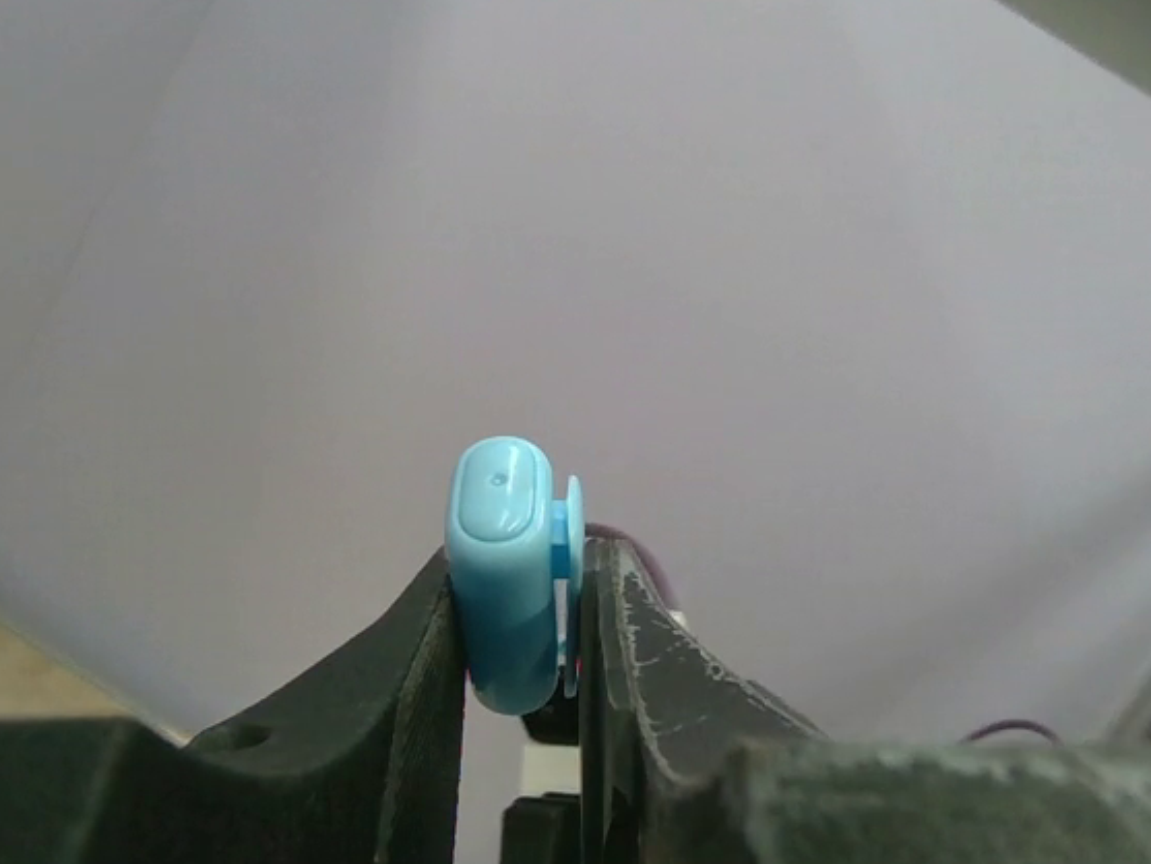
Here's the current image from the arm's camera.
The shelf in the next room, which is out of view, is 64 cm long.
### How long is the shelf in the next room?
The shelf in the next room is 64 cm long.

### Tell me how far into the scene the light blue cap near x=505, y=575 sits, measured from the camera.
The light blue cap near x=505, y=575 is at a depth of 11.4 centimetres.

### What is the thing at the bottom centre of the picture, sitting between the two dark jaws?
It's a small, glossy light blue plastic piece with rounded ends and a thin clip along one side.

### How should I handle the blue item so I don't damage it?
Hold it gently by its thicker rounded body and avoid bending the thin clip on its side.

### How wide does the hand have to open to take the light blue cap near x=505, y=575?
A grasp on the light blue cap near x=505, y=575 requires a jaw opening of about 1.8 centimetres.

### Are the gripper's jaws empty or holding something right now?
They are holding something, closed around a blue object.

